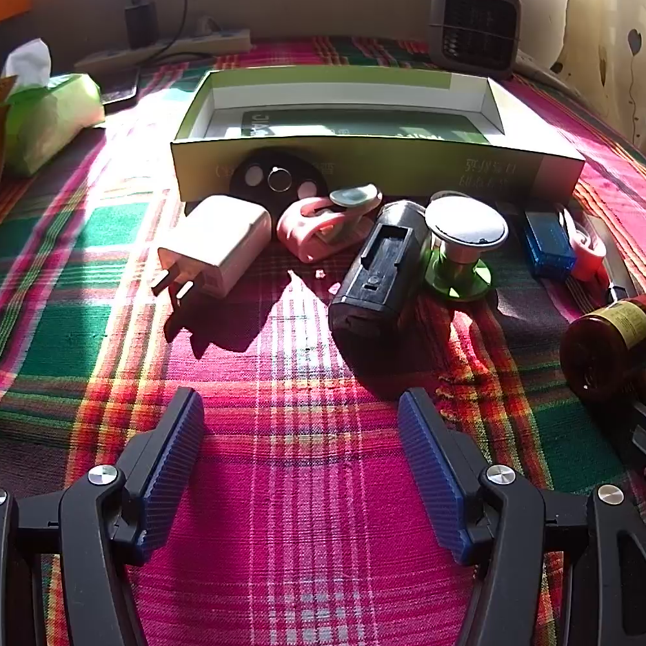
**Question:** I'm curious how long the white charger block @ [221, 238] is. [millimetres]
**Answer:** The length of the white charger block @ [221, 238] is about 50 millimeters.

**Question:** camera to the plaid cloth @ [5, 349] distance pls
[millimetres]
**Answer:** Seen from the camera, the plaid cloth @ [5, 349] lies at a depth of 138 millimeters.

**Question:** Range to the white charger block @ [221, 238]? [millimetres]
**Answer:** The white charger block @ [221, 238] lies at roughly 153 millimeters from the camera.

